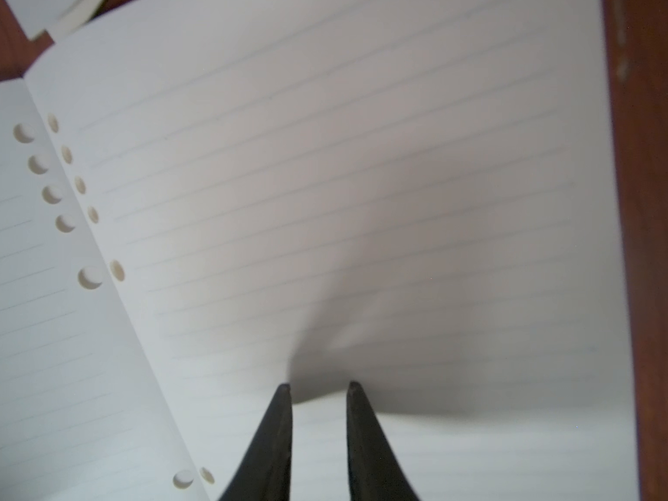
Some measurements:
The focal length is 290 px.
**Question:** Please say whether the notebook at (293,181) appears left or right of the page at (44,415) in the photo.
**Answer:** Right

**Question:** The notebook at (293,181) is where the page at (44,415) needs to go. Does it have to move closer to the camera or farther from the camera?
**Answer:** Closer

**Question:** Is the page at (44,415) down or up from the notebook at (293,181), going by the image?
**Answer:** Down

